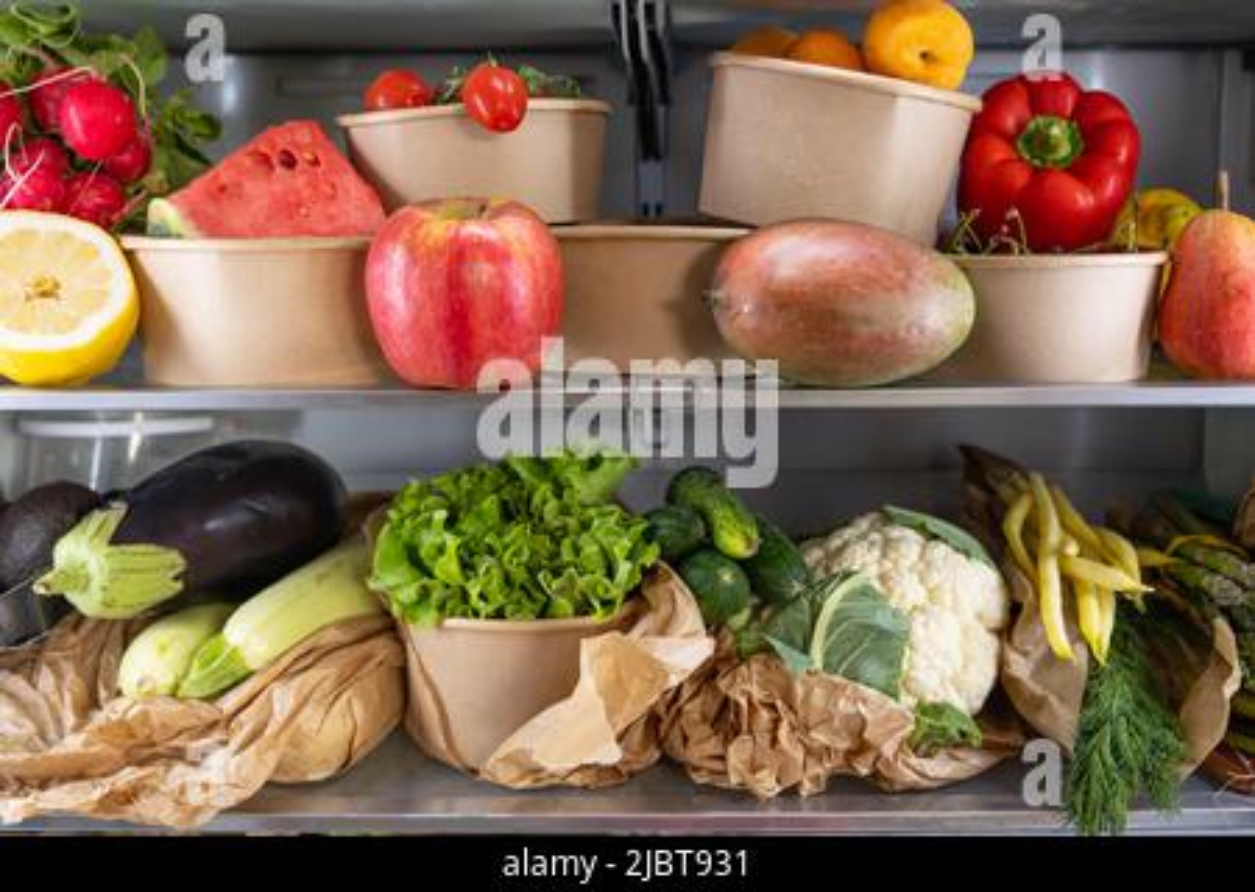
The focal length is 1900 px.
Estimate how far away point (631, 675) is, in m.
0.979
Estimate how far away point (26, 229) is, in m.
0.976
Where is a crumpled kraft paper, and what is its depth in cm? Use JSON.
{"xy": [810, 731], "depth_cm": 99.6}
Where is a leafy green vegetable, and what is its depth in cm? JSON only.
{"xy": [511, 542], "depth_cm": 100.8}
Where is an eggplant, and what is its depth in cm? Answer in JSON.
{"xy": [202, 531], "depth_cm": 104.9}
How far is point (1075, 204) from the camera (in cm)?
103.4
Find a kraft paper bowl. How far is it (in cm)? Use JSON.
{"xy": [829, 146], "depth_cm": 100.2}
